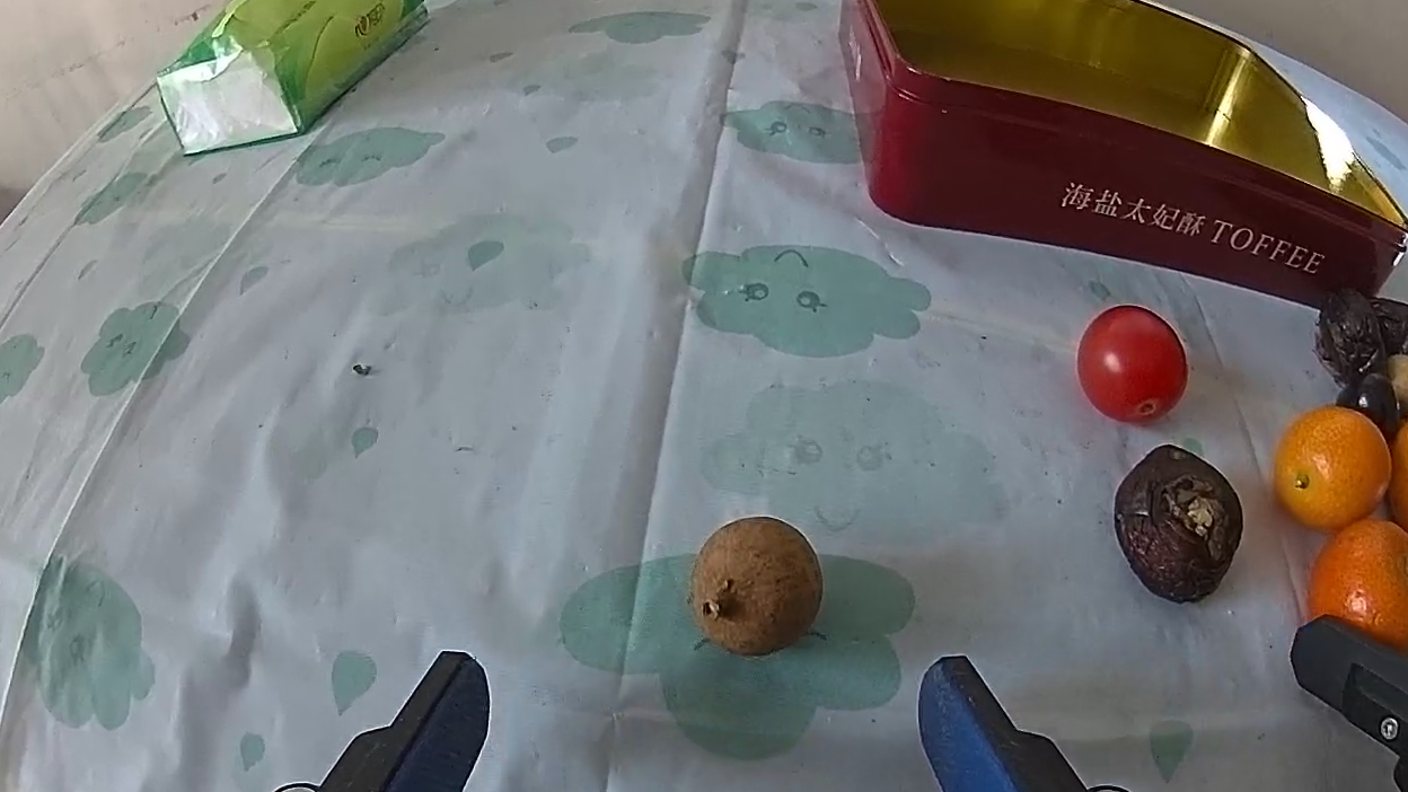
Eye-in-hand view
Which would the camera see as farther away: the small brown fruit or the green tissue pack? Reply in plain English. Comparing how far the small brown fruit and the green tissue pack are from the camera, the farther is the green tissue pack.
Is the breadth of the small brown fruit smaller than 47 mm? yes
